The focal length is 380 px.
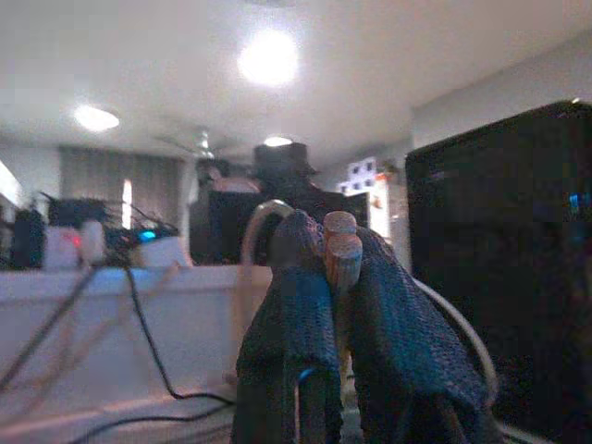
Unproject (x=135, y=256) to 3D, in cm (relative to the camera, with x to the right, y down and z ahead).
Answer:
(-22.9, 4.6, 51.7)

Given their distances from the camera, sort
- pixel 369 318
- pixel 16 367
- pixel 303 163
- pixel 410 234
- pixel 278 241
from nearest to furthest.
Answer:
pixel 369 318 < pixel 278 241 < pixel 16 367 < pixel 410 234 < pixel 303 163

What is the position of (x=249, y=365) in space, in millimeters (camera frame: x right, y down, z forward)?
(-8, 24, 62)

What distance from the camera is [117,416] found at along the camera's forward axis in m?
0.505

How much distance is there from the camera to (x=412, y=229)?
0.687m

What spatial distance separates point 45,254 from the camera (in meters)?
0.510

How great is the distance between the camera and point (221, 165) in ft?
2.661

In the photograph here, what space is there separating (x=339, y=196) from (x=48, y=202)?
54.0 centimetres

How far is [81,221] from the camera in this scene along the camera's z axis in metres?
0.523

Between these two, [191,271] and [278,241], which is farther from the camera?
[191,271]

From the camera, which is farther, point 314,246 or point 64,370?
point 64,370

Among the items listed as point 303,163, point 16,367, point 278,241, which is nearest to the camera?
point 278,241

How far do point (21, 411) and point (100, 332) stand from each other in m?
0.119

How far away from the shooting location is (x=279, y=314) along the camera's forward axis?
64mm

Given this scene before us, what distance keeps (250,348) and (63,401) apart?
1.788 ft

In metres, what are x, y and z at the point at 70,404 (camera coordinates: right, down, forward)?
(-0.296, 0.235, 0.479)

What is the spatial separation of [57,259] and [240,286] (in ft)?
0.849

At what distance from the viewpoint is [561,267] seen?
47.4 cm

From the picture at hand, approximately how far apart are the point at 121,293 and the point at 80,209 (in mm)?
141

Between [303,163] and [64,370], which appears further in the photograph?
[303,163]

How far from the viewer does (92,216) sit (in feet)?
1.739

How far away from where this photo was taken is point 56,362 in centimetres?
46.3

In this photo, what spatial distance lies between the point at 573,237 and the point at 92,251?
631 millimetres
